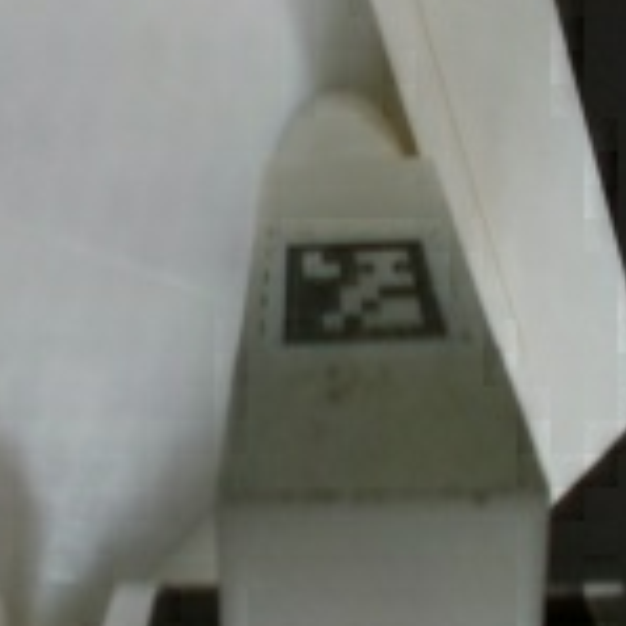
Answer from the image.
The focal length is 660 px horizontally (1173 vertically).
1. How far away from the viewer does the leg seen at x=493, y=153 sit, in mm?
119
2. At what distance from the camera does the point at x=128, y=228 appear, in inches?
5.7
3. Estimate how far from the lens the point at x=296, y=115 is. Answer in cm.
14.1
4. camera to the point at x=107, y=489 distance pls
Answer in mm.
159
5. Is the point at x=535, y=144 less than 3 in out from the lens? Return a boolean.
false
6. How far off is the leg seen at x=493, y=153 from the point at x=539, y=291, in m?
0.018
